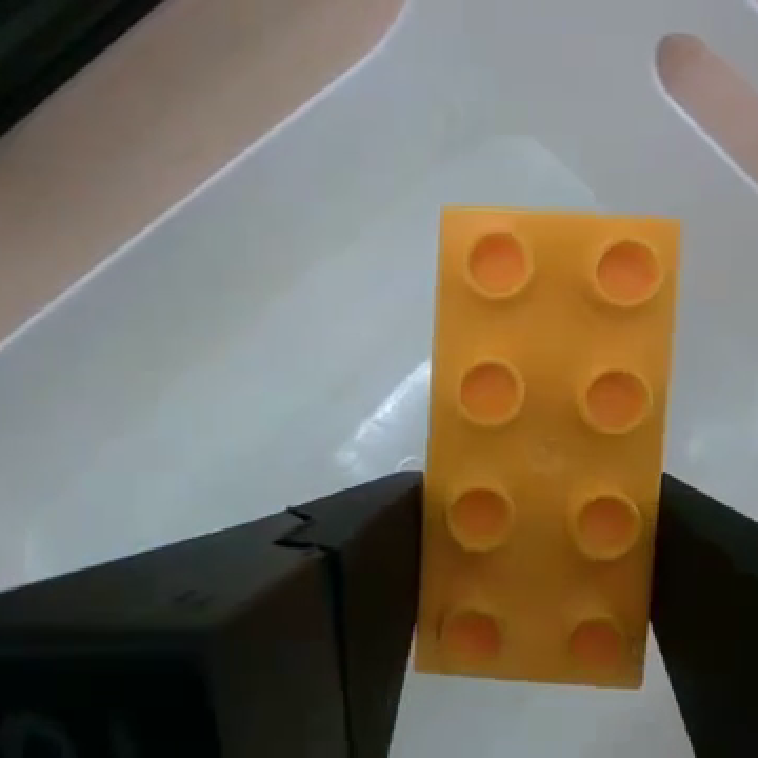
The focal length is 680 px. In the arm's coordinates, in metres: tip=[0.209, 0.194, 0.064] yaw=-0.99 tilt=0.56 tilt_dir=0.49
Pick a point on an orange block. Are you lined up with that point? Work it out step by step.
Orange block: pixel (548, 447)
Going straight down, the gripper lands at: (531, 504)
Offset right in the picture ≈ 0.000 m
Offset up in the picture ≈ 0.007 m
Picture right, in the arm's axes = (cos(yaw), sin(yaw)) = (cos(-0.99), sin(-0.99)) = (0.549, -0.836)
Picture up, in the arm's axes = (-sin(yaw), cos(yaw)) = (0.836, 0.549)
Move = offset right · picture right + offset up · picture up = 0.000 · (0.549, -0.836) + 0.007 · (0.836, 0.549) = (0.006, 0.004) m
Target = tip + move = (0.209, 0.194) + (0.006, 0.004) = (0.215, 0.198) m
Length of the move = √(0.006² + 0.004²) = 0.007 m
Lined up (within 0.02 m)? 0.007 < 0.02, so yes
